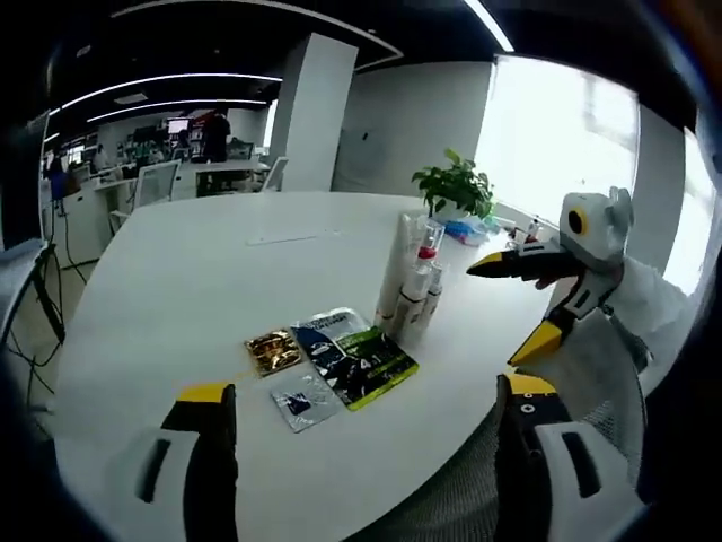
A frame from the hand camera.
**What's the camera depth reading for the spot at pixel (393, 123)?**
291 cm.

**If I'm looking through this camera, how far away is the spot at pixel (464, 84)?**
203 cm.

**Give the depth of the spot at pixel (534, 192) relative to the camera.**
186 cm.

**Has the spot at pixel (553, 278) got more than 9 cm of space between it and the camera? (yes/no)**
Yes.

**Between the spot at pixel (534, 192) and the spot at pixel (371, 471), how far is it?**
258 cm.

